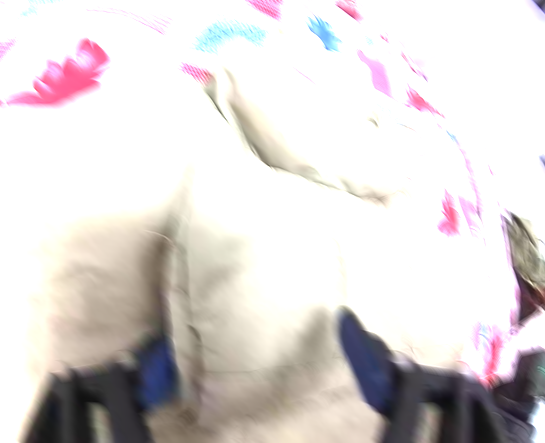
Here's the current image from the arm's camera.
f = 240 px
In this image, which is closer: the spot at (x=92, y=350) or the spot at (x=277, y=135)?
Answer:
the spot at (x=92, y=350)
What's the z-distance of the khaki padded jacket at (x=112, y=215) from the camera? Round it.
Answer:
10 cm
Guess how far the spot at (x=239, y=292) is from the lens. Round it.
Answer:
10 cm
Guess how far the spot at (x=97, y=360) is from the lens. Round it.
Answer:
7 cm
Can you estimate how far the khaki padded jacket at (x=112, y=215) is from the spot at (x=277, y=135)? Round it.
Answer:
12 cm
